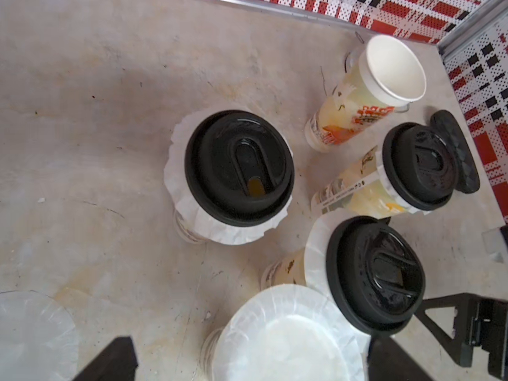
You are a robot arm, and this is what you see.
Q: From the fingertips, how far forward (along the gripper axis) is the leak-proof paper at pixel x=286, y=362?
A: Still 7.4 cm.
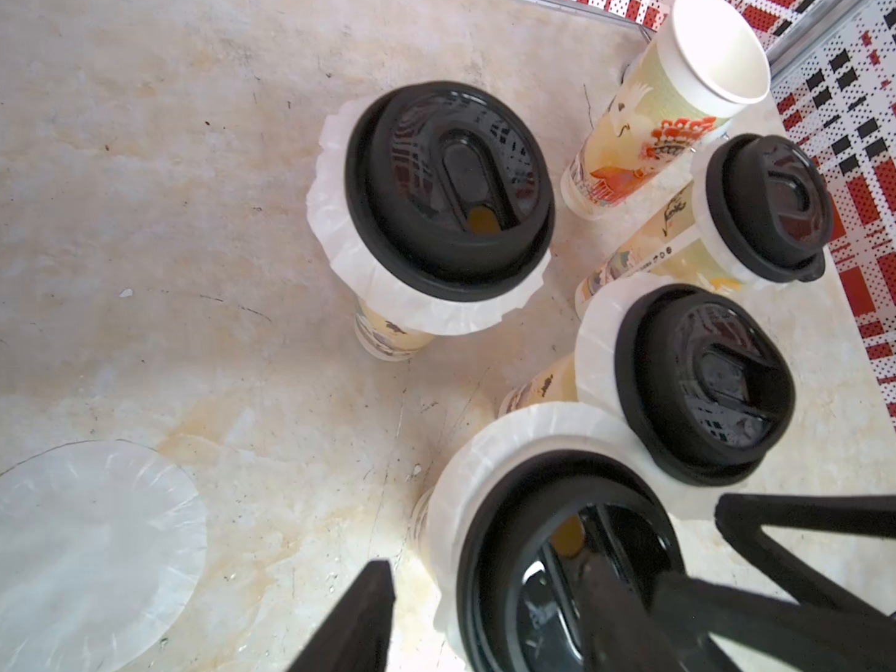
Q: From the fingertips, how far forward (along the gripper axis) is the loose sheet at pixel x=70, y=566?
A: Still 9.1 cm.
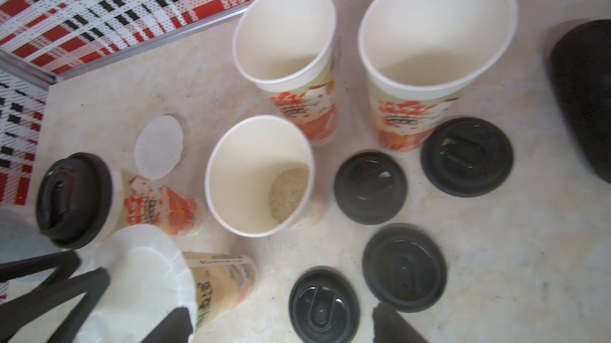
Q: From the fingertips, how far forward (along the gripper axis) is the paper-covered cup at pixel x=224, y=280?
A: Still 11.5 cm.
